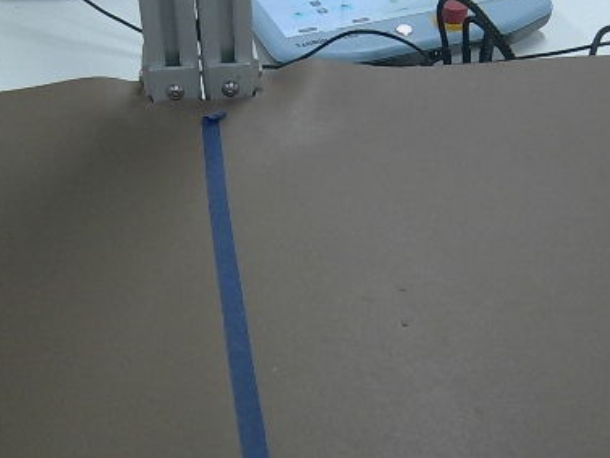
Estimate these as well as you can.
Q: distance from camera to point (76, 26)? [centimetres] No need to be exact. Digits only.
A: 74
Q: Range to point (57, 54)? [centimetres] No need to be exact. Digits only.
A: 70
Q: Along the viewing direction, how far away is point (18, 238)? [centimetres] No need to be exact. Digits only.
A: 37
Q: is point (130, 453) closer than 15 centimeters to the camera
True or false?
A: false
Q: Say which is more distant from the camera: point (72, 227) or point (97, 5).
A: point (97, 5)
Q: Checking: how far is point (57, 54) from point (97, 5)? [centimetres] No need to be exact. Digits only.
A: 9
